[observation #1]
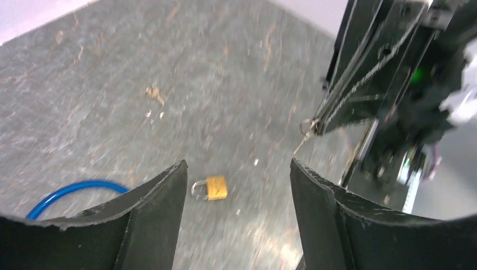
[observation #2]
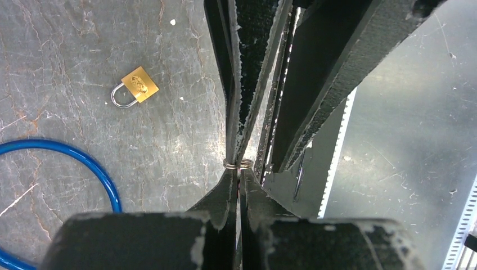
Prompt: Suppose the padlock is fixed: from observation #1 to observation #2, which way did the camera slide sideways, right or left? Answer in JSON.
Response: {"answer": "right"}

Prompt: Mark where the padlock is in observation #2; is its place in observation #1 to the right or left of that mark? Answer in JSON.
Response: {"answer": "right"}

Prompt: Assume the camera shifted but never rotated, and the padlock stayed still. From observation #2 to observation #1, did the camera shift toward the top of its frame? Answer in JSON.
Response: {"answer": "yes"}

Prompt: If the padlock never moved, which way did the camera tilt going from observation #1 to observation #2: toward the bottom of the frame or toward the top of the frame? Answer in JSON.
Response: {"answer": "toward the bottom of the frame"}

